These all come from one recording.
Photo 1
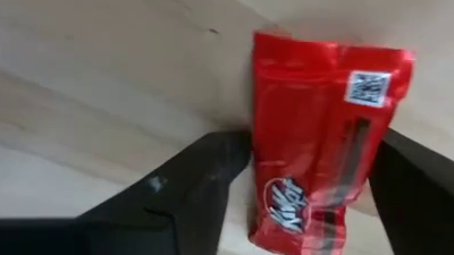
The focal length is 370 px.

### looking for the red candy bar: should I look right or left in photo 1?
right

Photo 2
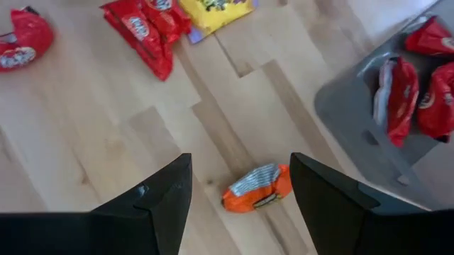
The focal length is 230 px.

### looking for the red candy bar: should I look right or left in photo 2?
right

